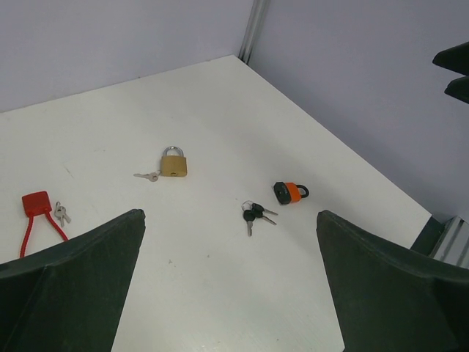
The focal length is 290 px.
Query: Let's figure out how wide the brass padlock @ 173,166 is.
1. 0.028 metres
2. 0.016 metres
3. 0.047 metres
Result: 3
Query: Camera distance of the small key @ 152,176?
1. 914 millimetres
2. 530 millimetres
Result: 2
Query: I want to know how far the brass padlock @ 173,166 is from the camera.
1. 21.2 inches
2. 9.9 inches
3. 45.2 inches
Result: 1
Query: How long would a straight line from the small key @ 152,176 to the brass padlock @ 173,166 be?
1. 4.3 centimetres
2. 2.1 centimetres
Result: 1
